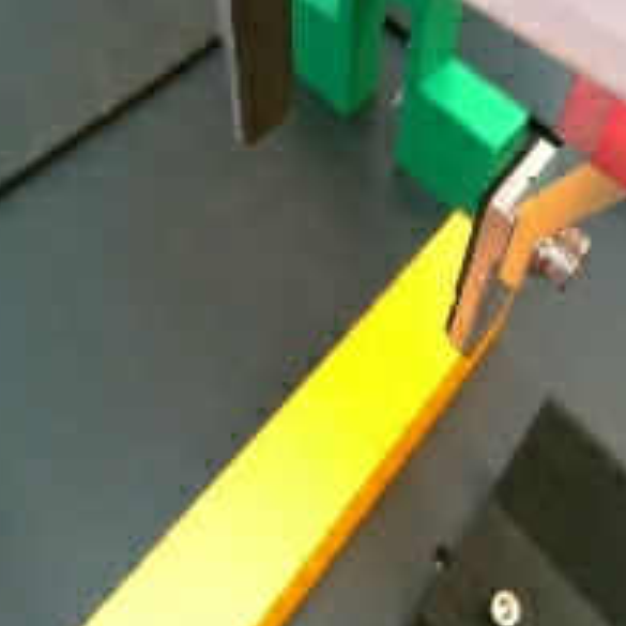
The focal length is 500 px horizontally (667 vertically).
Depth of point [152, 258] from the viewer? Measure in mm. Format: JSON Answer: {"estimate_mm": 269}
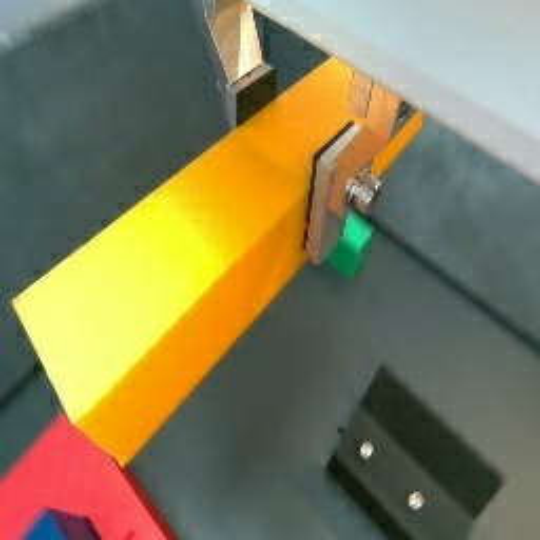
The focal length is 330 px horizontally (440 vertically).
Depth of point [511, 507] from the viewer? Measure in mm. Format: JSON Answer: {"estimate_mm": 299}
